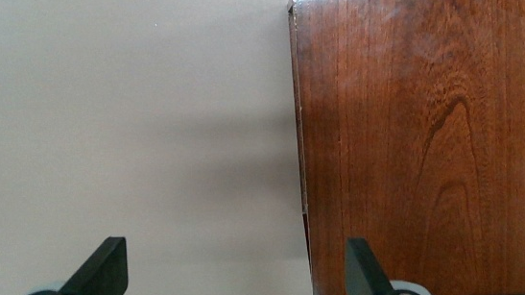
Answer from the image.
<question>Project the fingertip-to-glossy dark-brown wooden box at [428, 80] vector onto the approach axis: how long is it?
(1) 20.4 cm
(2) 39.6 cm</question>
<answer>1</answer>
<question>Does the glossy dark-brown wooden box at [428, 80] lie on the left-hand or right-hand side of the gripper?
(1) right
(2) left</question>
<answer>1</answer>
